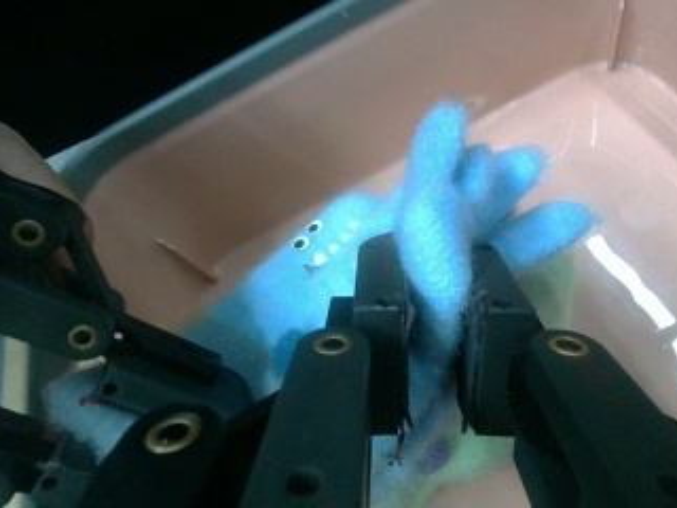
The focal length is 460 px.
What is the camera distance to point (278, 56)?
175mm

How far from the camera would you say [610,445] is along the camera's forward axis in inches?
1.90

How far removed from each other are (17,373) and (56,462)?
43 millimetres

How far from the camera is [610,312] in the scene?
0.548ft

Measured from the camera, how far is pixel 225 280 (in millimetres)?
237

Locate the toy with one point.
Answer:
[348,265]

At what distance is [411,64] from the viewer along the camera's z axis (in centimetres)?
19.1

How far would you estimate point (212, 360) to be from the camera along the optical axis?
0.310ft

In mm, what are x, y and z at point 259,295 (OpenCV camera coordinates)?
(-19, 10, 115)

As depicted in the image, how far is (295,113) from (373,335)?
140mm

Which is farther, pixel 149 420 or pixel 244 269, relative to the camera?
pixel 244 269

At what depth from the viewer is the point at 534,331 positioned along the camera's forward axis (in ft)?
0.240

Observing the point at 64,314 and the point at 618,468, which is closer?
the point at 618,468

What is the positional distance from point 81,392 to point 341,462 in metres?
0.076

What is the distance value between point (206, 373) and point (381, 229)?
5.0cm

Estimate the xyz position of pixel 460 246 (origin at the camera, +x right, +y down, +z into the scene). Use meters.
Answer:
(0.024, -0.001, 0.090)

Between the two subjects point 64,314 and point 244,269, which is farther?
point 244,269

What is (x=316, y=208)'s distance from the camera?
236 millimetres
